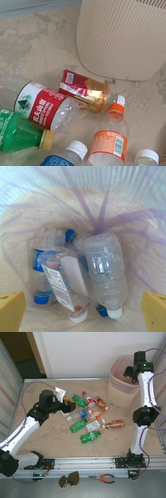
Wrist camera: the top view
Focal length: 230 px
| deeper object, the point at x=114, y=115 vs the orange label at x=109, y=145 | the point at x=114, y=115 |
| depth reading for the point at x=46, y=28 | 57.7 cm |
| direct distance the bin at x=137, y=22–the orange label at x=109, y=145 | 21.7 cm |
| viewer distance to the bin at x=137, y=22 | 39.6 cm |
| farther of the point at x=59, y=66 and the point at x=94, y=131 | the point at x=59, y=66 |
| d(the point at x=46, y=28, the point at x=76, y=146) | 33.6 cm |
